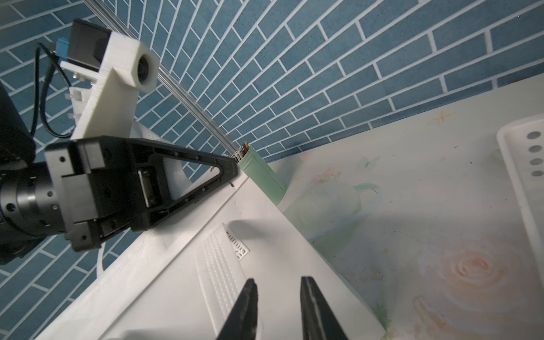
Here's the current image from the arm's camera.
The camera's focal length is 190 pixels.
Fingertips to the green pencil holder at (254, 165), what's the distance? approximately 41 cm
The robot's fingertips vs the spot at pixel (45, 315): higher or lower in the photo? higher
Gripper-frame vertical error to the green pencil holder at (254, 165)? 11 cm down
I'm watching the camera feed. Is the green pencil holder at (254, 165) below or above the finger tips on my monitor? above
